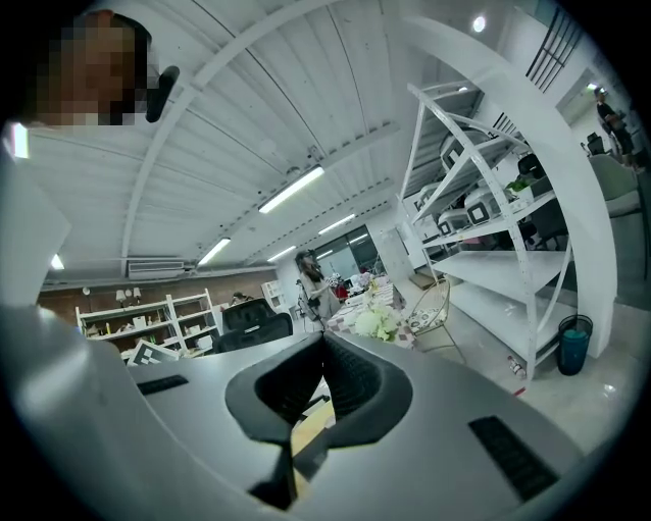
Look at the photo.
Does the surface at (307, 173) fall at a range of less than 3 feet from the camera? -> No.
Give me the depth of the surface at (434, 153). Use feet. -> 4.0 feet.
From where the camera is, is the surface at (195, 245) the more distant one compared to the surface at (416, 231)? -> Yes.
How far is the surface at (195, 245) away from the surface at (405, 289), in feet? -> 17.7 feet.
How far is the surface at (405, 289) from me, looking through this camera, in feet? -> 12.8 feet.
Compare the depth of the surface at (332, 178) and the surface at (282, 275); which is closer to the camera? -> The surface at (332, 178).
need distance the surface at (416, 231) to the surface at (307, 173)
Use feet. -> 6.3 feet.
